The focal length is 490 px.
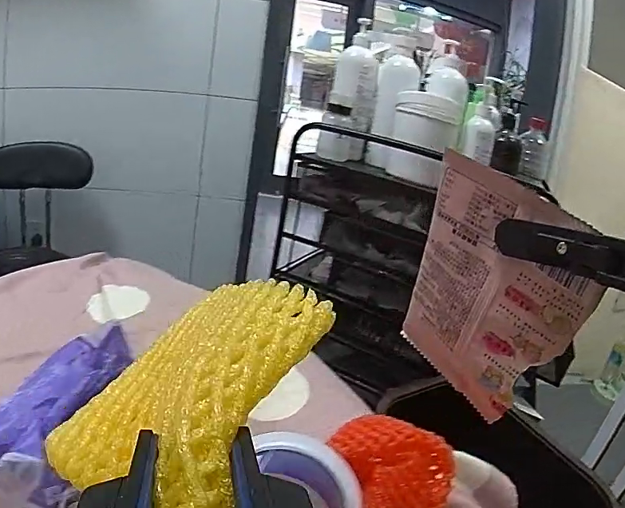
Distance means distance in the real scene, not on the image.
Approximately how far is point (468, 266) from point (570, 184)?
165.6cm

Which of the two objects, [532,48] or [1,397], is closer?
[1,397]

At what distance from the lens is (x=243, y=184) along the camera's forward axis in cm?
141.2

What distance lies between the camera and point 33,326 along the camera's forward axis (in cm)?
38.5

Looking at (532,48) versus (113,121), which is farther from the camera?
(532,48)

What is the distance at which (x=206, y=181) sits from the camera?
1.386 m

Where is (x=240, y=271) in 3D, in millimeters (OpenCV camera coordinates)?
(-220, 55, 1495)

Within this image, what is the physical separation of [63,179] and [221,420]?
1258 mm

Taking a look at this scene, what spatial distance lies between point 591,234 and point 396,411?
39.7 centimetres

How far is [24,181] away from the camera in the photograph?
1.140 metres

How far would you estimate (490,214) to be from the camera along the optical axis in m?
0.237

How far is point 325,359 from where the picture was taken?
3.123ft

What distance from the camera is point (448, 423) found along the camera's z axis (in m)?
0.598

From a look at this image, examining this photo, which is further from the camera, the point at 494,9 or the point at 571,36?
the point at 494,9

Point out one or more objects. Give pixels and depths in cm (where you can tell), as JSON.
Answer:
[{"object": "yellow foam net", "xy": [202, 374]}, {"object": "orange foam net", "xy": [394, 486]}, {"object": "dark bin-like container", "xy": [537, 469], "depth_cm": 50.9}, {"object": "purple bag", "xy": [42, 413], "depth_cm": 25.5}, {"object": "purple cup", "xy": [297, 478]}]

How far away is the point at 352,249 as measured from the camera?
2.862 feet

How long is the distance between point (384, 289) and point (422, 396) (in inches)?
13.79

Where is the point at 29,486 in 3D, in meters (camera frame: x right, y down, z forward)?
(-0.151, 0.127, 0.212)
